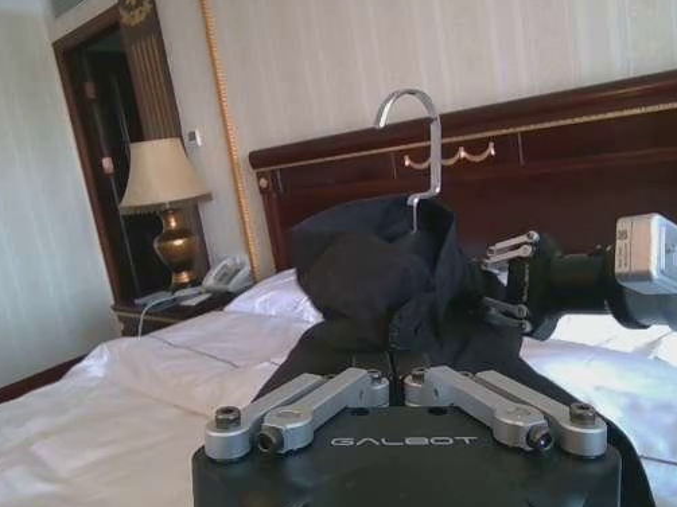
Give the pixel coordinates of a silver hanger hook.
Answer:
(435, 152)

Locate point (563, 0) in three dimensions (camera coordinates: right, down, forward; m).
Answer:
(0.661, -0.745, 1.504)

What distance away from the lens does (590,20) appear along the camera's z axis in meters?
1.472

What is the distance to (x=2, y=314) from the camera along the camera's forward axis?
10.752ft

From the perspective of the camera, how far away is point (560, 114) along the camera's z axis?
153.8cm

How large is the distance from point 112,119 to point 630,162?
10.814 feet

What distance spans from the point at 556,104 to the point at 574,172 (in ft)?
0.695

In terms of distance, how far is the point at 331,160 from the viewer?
213.6 centimetres

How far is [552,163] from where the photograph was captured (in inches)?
62.79

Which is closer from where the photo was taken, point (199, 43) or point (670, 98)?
point (670, 98)

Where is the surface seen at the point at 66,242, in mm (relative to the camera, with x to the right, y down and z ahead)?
(-1792, -73, 3550)

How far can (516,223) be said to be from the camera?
1.722 m

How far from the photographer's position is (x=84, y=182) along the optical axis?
363.3cm

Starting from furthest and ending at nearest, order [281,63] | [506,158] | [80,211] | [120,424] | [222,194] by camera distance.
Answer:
[80,211] → [222,194] → [281,63] → [506,158] → [120,424]

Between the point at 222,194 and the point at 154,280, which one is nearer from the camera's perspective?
the point at 222,194

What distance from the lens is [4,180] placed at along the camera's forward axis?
3277mm

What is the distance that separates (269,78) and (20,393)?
2.547 metres

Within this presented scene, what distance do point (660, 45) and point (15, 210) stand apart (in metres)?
3.482
